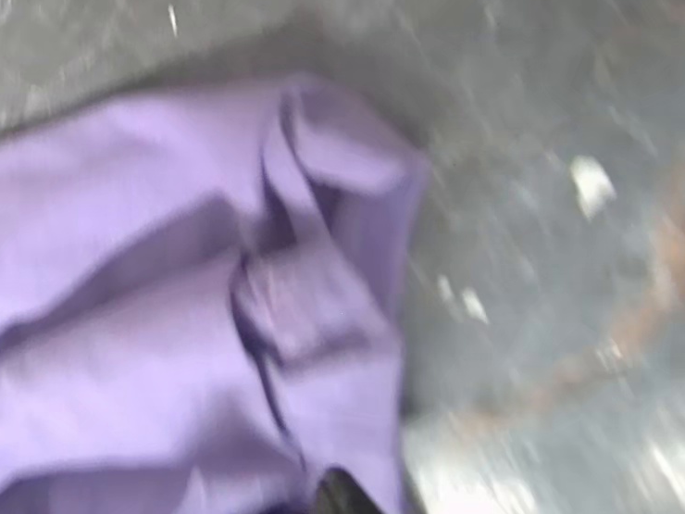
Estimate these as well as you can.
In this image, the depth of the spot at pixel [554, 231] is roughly 178 millimetres.
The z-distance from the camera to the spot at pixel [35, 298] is 193 millimetres.
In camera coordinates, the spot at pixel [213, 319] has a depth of 162 millimetres.
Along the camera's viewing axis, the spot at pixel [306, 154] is 158 millimetres out.
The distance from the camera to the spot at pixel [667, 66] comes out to 165 millimetres.
